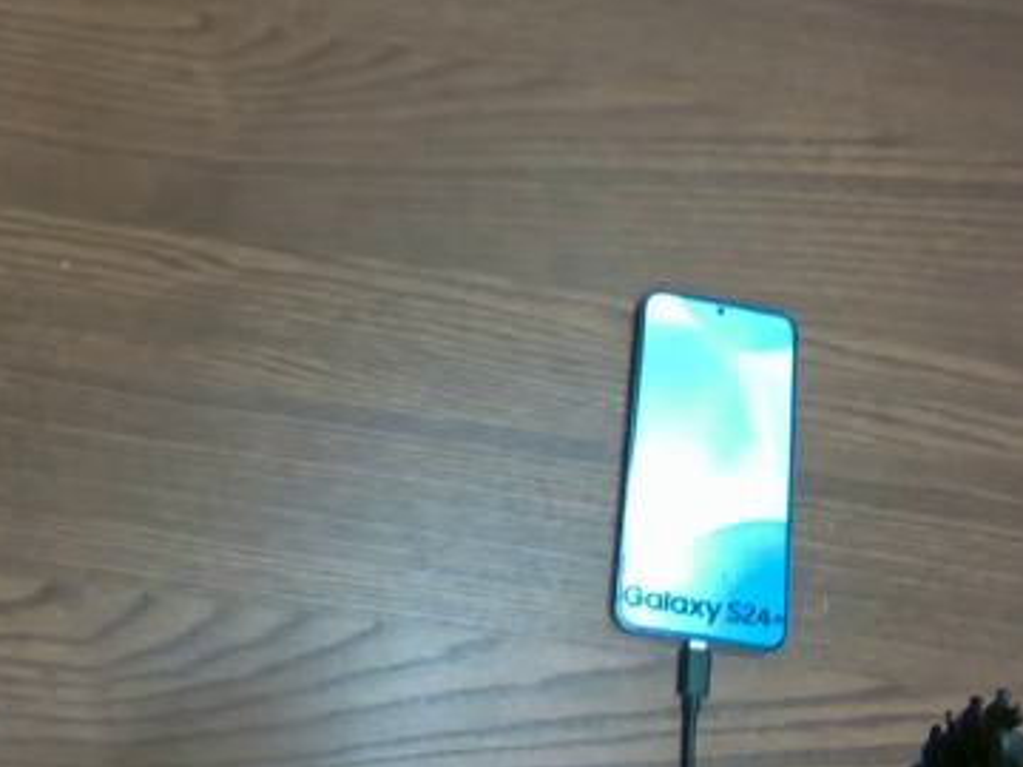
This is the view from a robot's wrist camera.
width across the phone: 76 mm
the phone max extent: 157 mm
